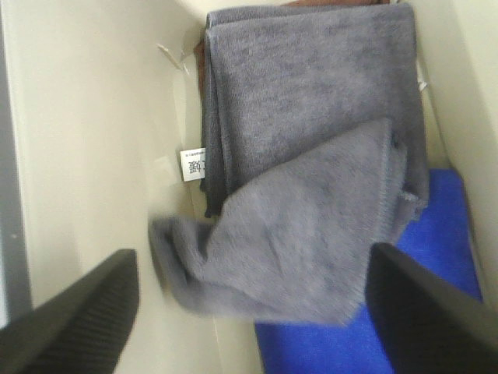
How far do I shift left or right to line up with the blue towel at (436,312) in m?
0.038 meters to the right, approximately.

